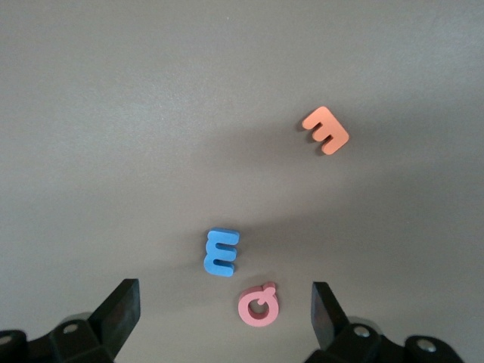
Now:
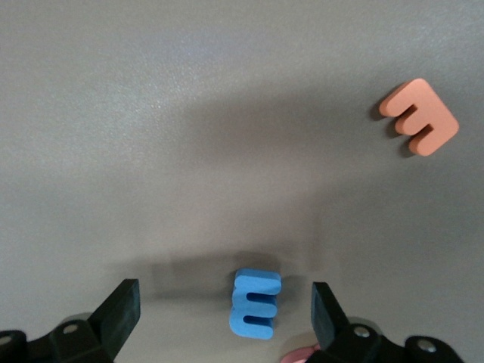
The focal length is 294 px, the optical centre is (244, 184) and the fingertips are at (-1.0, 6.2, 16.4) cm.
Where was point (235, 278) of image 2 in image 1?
[208, 233]
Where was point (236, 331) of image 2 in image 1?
[208, 270]
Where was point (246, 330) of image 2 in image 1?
[215, 270]
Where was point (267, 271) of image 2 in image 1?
[230, 229]
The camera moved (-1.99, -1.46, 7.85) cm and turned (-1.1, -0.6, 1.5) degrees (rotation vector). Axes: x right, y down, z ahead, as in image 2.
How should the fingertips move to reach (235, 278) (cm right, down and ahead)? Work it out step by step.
In image 1: (208, 233)
Lens distortion: small
Without the rotation = (208, 233) rotated by (1.1, 0.6, -1.5) degrees = (212, 228)
Disparity in y = 228 − 278 = -50 px
Pixels from centre = 228 − 184 = 44 px
Depth = (focal length × move down − pixels from centre × move ahead) / disparity = (294 × (-1.46) − 44 × 7.85) / (-50) = (-429.24 − 345.4) / (-50) = -774.64 / (-50) = 15.5 cm
Right of the camera = (x − centre x) × depth / focal length = (235 − 244) × 15.5 / 294 = -0.5 cm
Down from the camera = (y − centre y) × depth / focal length = (278 − 184) × 15.5 / 294 = 5.0 cm
Offset = (right, down, depth) − fingertips = (-0.5, 5.0, 15.5) − (-1.0, 6.2, 16.4) = (0.5, -1.2, -0.9) cm
Between the fingers? maybe
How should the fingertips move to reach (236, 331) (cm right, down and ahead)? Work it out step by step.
In image 1: (208, 270)
Lens distortion: small
Without the rotation = (208, 270) rotated by (1.1, 0.6, -1.5) degrees = (213, 265)
Disparity in y = 265 − 331 = -66 px
Pixels from centre = 265 − 184 = 81 px
Depth = (focal length × move down − pixels from centre × move ahead) / disparity = (294 × (-1.46) − 81 × 7.85) / (-66) = (-429.24 − 635.85) / (-66) = -1065.09 / (-66) = 16.1 cm
Right of the camera = (x − centre x) × depth / focal length = (236 − 244) × 16.1 / 294 = -0.4 cm
Down from the camera = (y − centre y) × depth / focal length = (331 − 184) × 16.1 / 294 = 8.1 cm
Offset = (right, down, depth) − fingertips = (-0.4, 8.1, 16.1) − (-1.0, 6.2, 16.4) = (0.6, 1.9, -0.3) cm
Between the fingers? no
